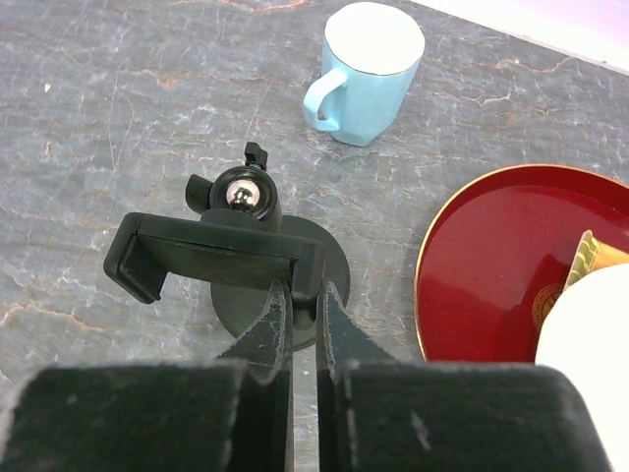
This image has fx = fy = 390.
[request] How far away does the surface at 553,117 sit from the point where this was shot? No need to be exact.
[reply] 44 centimetres.
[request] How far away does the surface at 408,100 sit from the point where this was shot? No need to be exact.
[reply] 43 centimetres.
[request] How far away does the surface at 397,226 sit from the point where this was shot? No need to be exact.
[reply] 37 centimetres.
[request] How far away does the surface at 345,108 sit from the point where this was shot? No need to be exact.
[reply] 34 centimetres.
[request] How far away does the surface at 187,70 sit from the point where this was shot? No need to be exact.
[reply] 43 centimetres.
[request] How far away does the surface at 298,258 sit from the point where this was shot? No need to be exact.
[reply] 13 centimetres.
